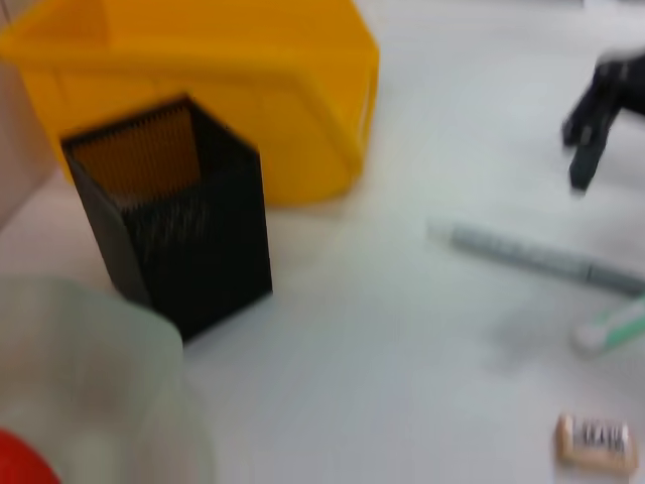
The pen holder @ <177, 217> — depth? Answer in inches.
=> 11.0 in
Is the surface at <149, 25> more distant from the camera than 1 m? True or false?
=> false
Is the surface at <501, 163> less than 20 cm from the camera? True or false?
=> false
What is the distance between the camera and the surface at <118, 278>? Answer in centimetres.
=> 34.2 cm
